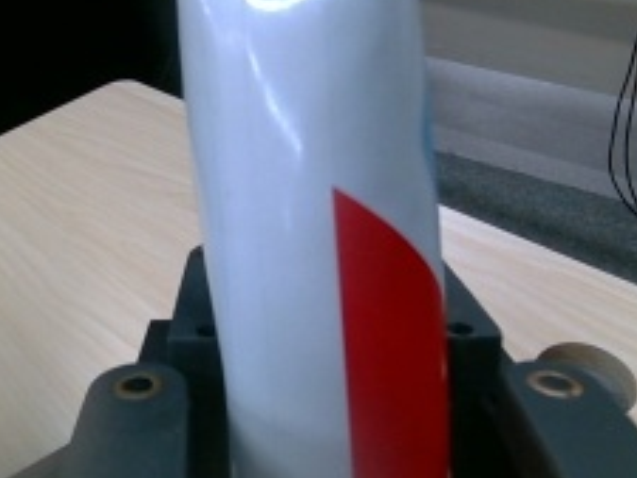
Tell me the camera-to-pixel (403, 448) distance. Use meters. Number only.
0.073
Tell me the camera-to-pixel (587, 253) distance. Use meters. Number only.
1.406
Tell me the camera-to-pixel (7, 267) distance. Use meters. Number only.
0.439
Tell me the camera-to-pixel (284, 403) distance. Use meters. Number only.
0.072
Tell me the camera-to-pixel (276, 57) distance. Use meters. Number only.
0.068
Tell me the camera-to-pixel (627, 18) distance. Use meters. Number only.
1.262
